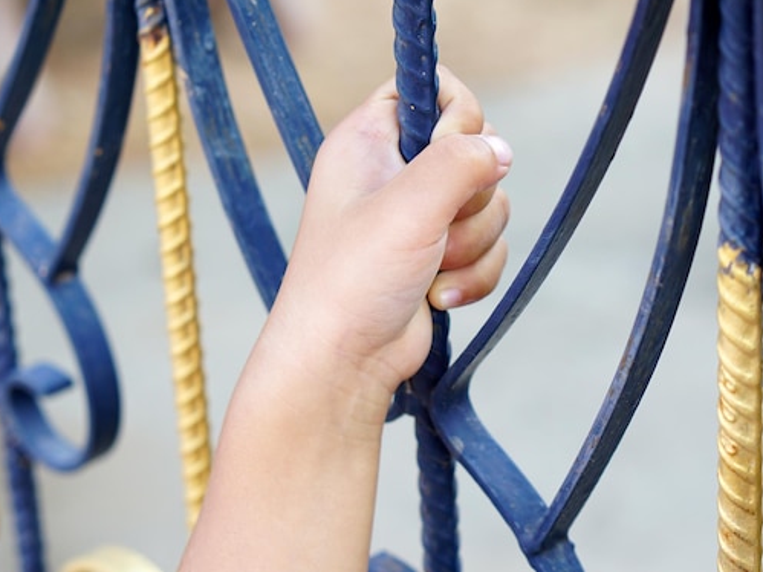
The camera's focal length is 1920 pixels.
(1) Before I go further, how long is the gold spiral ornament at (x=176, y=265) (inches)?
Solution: 7.5 in
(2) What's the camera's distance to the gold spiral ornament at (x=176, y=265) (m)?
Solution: 0.733 m
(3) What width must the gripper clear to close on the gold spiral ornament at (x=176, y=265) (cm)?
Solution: 1.1 cm
